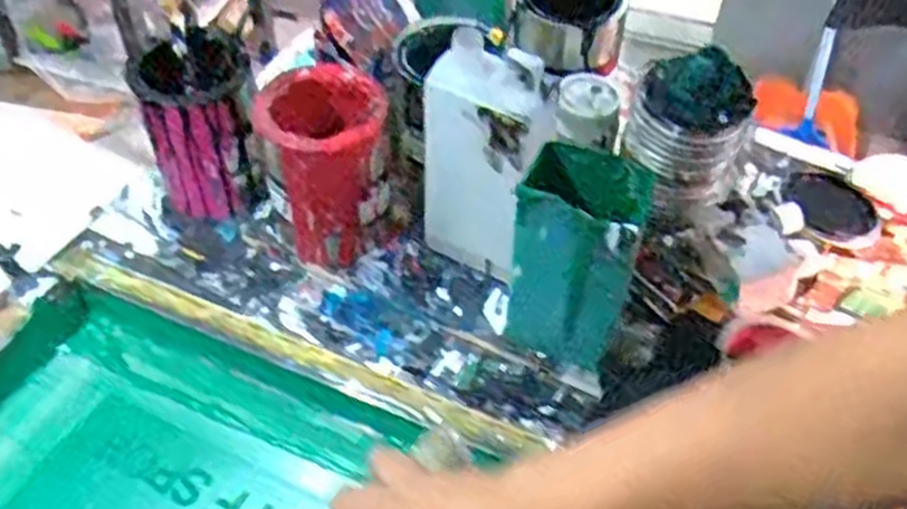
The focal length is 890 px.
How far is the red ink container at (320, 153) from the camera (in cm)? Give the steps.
Edge pixels: (286, 71), (350, 266)
Actual size ≈ 18.5 cm
Apparent size = sqrt((350 - 286)^2 + (266 - 71)^2) = 205 px
Distance from the camera = focal length * actual size / apparent size = 890 * 18.5 / 205 = 80.3 cm
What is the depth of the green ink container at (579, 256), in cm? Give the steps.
Edge pixels: (596, 150), (542, 354)
Actual size ≈ 17.0 cm
Apparent size = sqrt((596 - 542)^2 + (354 - 150)^2) = 211 px
Distance from the camera = focal length * actual size / apparent size = 890 * 17.0 / 211 = 71.7 cm
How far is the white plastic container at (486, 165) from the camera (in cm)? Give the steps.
Edge pixels: (517, 49), (453, 260)
Actual size ≈ 18.5 cm
Apparent size = sqrt((517 - 453)^2 + (260 - 49)^2) = 220 px
Distance from the camera = focal length * actual size / apparent size = 890 * 18.5 / 220 = 74.8 cm
